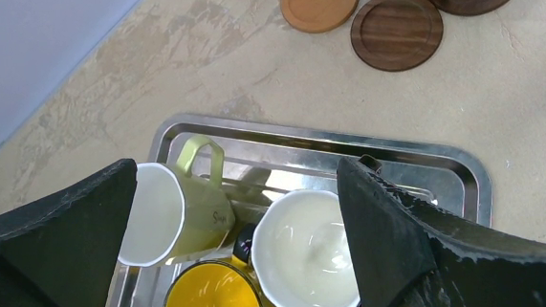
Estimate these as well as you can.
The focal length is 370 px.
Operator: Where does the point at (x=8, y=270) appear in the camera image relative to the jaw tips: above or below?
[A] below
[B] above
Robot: A
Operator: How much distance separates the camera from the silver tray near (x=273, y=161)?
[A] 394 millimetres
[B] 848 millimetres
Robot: A
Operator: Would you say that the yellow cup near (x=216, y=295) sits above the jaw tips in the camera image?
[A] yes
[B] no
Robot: B
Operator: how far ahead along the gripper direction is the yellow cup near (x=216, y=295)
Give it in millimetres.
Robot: 8 millimetres
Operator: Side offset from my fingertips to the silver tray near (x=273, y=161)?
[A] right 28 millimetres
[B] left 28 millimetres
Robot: A
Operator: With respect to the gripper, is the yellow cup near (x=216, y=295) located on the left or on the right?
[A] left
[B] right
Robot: A
